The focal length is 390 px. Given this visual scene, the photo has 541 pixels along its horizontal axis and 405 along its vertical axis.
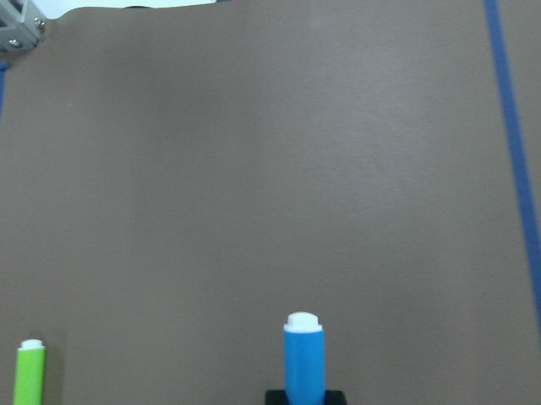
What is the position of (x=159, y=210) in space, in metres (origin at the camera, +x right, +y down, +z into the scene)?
(-0.083, 0.007, 0.290)

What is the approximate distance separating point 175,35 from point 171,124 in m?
0.085

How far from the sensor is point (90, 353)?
0.265 metres

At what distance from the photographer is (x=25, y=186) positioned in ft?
1.012

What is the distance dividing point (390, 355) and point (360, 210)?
9.6 centimetres

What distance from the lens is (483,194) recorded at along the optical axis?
267 mm

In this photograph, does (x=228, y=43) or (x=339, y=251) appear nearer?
(x=339, y=251)

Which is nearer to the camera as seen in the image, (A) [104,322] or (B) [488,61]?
(A) [104,322]

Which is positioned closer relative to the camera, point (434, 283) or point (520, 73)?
point (434, 283)

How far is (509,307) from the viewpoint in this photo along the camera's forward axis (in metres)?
0.246

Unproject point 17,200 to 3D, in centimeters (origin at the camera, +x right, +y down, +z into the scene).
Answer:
(-19.9, -0.1, 30.5)

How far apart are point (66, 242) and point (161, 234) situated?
74mm

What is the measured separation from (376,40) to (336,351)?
237mm

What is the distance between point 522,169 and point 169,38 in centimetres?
29.3

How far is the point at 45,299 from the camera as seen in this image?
27.9cm

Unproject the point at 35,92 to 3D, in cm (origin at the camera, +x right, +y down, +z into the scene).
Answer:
(-20.2, -9.3, 33.3)

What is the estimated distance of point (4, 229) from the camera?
29.9 centimetres

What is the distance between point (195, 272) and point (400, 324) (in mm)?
140

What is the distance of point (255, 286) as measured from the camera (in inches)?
10.46

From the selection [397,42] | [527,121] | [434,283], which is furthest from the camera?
[397,42]

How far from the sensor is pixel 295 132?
11.63 inches

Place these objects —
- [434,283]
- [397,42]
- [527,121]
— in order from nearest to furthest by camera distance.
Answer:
[434,283]
[527,121]
[397,42]

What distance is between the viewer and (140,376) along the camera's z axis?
0.843ft
